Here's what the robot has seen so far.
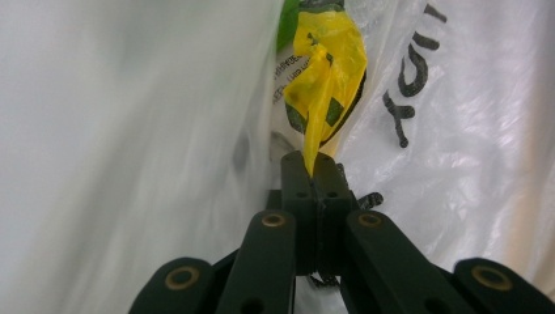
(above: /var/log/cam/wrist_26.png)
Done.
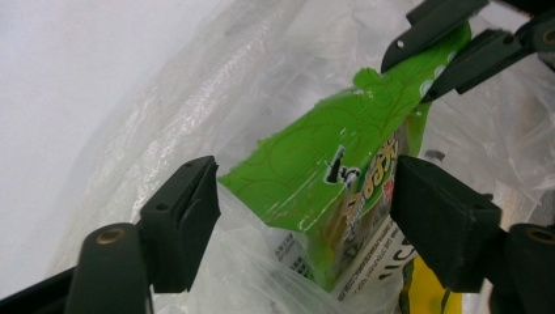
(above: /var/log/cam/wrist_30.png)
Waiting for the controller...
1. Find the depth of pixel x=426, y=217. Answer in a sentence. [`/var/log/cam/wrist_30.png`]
The depth is 0.075 m.
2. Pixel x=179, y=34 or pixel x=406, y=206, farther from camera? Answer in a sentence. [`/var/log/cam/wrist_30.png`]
Pixel x=179, y=34 is deeper.
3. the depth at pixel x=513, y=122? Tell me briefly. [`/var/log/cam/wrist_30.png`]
0.258 m or so.
